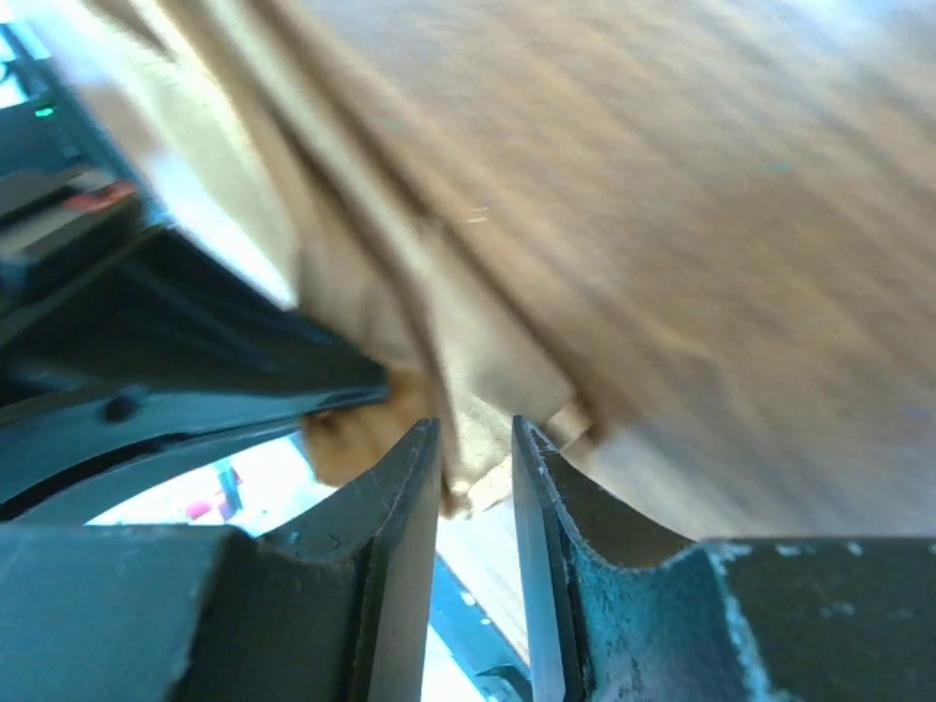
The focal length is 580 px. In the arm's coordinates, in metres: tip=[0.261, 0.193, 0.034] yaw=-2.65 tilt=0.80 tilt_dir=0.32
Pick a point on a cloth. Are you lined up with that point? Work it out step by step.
Cloth: at (225, 81)
Going straight down, the gripper lands at: (511, 401)
Error right in the image ≈ -0.106 m
Error up in the image ≈ 0.061 m
Image right, in the arm's axes = (cos(yaw), sin(yaw)) = (cos(-2.65), sin(-2.65)) = (-0.882, -0.472)
Image up, in the arm's axes = (-sin(yaw), cos(yaw)) = (0.472, -0.882)
Move = error right * image right + error up * image up = -0.106 * (-0.882, -0.472) + 0.061 * (0.472, -0.882) = (0.122, -0.004) m
Goal = tip + move = (0.261, 0.193) + (0.122, -0.004) = (0.383, 0.189) m
Length of the move = sqrt(0.122^2 + (-0.004)^2) = 0.122 m
Lined up (within 0.02 m)? 0.122 >= 0.02, so no
